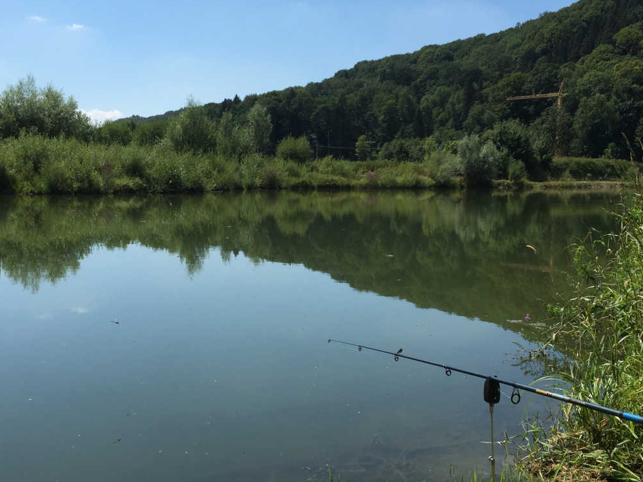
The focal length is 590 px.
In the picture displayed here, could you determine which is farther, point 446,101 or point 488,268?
point 446,101

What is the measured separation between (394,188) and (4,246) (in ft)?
106

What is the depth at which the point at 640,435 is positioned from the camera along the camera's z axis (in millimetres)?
3045

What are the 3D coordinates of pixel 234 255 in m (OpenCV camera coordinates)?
(-1.70, 0.29, 11.57)

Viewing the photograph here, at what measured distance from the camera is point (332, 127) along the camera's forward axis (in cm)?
6932

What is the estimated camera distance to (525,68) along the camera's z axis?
78.4 m

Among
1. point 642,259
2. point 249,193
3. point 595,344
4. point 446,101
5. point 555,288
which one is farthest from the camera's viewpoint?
point 446,101

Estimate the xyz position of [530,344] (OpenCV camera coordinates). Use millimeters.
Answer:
(2113, 1050, 5858)

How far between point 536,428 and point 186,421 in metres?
2.32

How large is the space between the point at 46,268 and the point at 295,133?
60.1 metres

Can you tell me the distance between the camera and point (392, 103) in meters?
74.9

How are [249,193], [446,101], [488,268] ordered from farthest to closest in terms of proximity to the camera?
[446,101] > [249,193] > [488,268]

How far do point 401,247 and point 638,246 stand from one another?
7.70m

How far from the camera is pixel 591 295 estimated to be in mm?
6804

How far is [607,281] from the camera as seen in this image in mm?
7288

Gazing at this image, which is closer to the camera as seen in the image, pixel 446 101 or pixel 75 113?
pixel 75 113

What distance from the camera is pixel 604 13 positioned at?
75.3 meters

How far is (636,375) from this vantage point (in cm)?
373

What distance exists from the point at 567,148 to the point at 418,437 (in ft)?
202

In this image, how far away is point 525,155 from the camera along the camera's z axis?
47.6 meters

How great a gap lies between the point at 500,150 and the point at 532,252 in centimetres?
3514

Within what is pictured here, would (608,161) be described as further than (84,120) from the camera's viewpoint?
Yes

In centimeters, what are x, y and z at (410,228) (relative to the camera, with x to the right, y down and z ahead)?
(264, -38, 1718)
